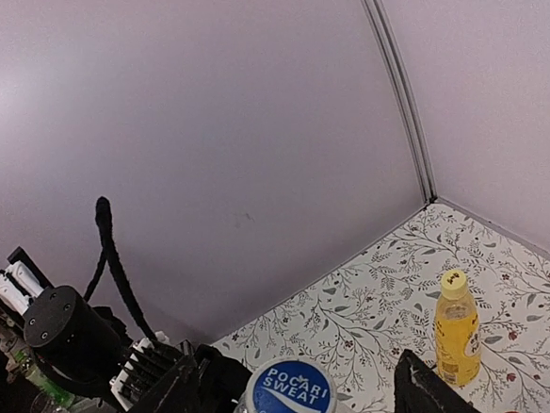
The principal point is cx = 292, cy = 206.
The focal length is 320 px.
Q1. In millimeters, what are the coordinates of the yellow bottle in a camera-aligned frame (x forward, y left, z up) whose origin is the gripper's fingertip point?
A1. 233, -194, -107

